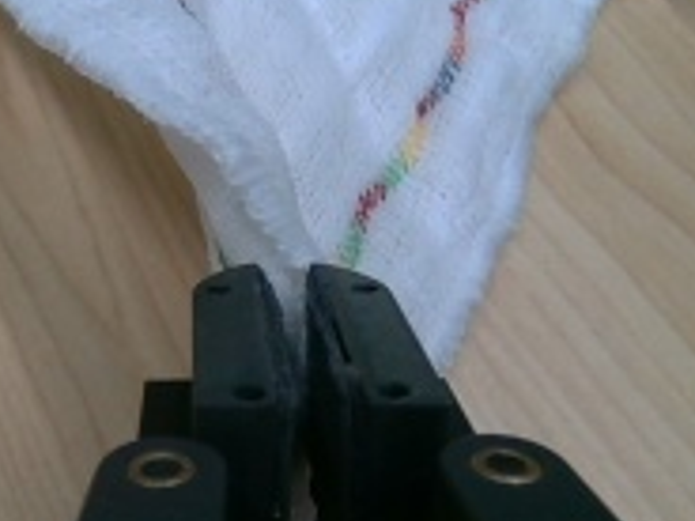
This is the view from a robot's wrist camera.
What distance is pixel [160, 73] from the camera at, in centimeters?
11.7 centimeters

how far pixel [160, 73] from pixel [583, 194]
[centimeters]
9.6 centimeters

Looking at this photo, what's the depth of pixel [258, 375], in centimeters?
7.9 centimeters

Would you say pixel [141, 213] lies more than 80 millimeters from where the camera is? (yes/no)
Yes

